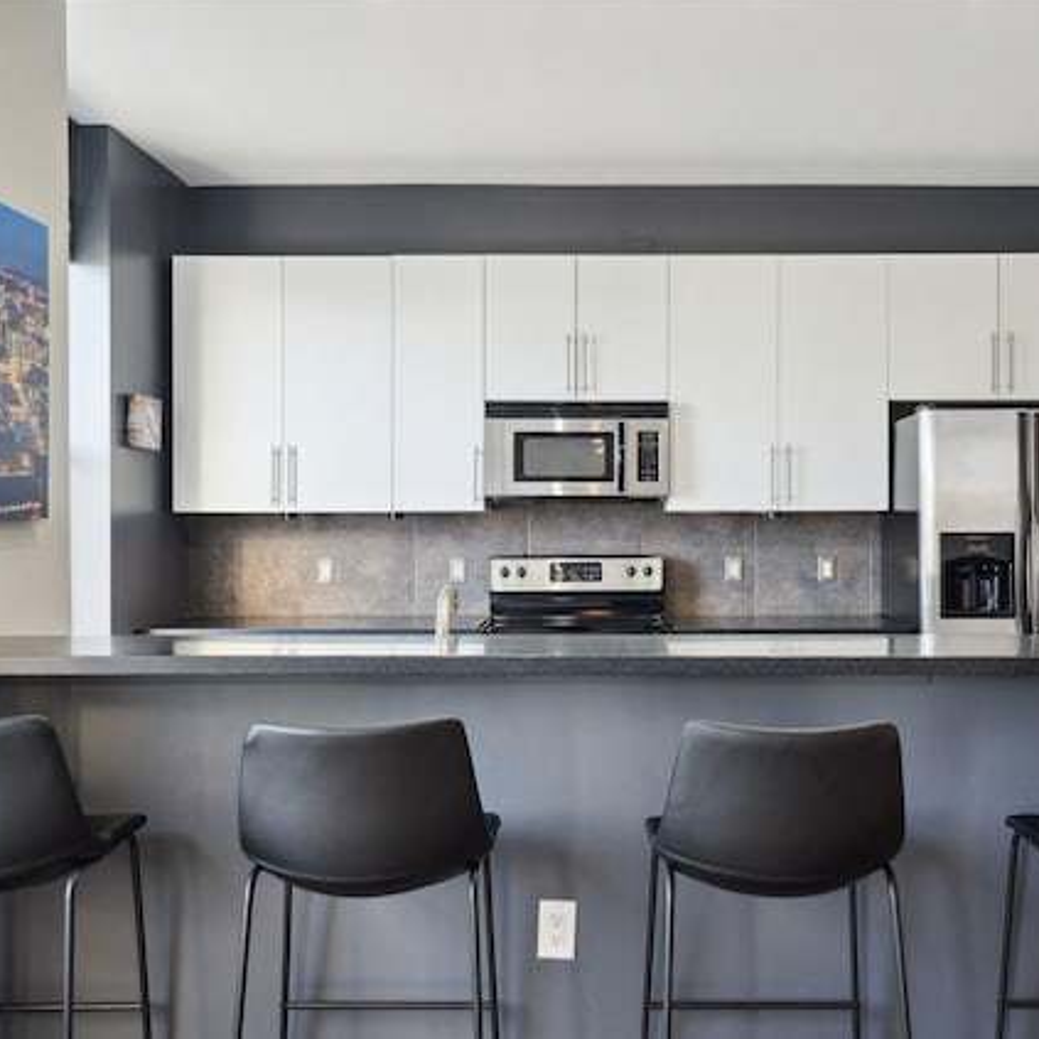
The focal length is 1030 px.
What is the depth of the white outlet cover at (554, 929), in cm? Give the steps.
Opposite edges: (557, 898), (555, 961)
Actual span ≈ 13.2 cm
Span in the image = √((557 - 555)² + (961 - 898)²) = 63 px
Distance from the camera = focal length × actual span / span in the image = 1030 × 13.2 / 63 = 215.8 cm
